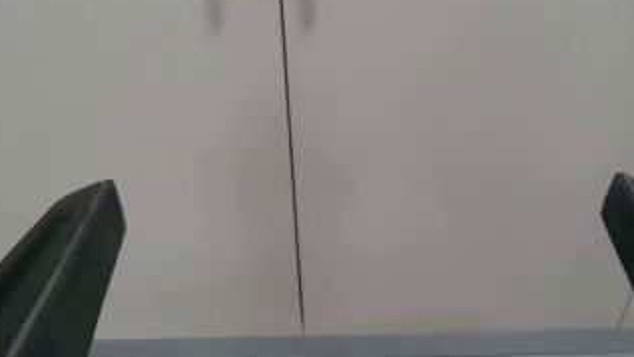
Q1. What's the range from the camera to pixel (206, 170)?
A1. Approximately 68.4 cm.

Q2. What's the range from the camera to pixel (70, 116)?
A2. Approximately 64.1 cm.

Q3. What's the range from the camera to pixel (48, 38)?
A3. Approximately 59.3 cm.

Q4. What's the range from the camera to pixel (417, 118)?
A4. Approximately 65.1 cm.

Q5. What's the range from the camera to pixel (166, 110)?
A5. Approximately 64.0 cm.

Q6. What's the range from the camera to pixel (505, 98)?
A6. Approximately 63.9 cm.

